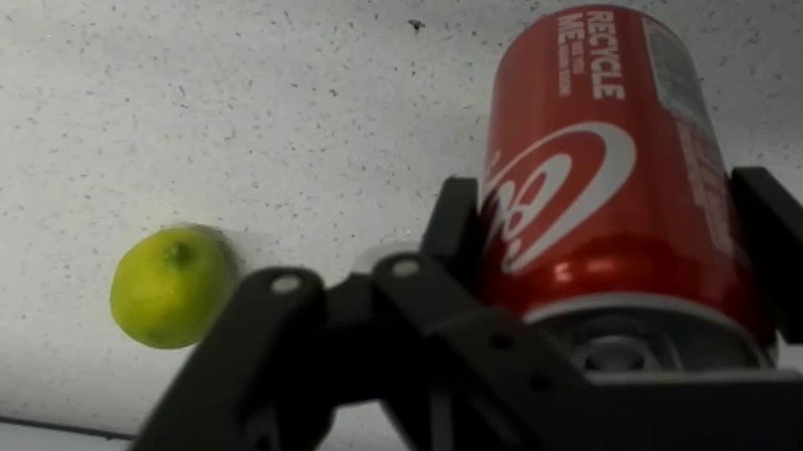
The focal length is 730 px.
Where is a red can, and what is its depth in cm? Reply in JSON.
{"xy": [614, 261], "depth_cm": 12.4}
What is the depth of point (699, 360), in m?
0.12
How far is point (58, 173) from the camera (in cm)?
39.2
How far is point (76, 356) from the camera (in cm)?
46.2
